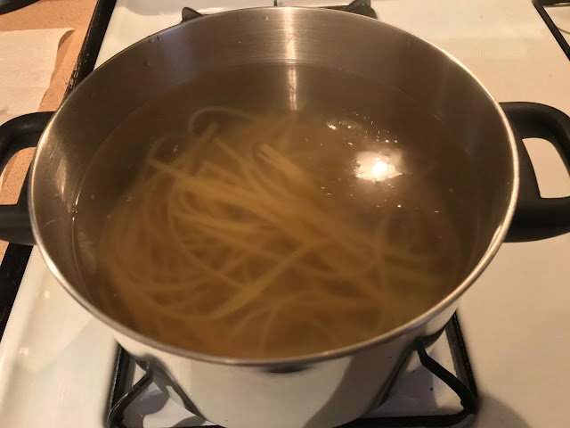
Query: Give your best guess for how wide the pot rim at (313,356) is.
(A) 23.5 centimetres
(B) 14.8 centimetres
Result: A
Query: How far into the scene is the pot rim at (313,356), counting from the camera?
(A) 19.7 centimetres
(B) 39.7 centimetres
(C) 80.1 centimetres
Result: B
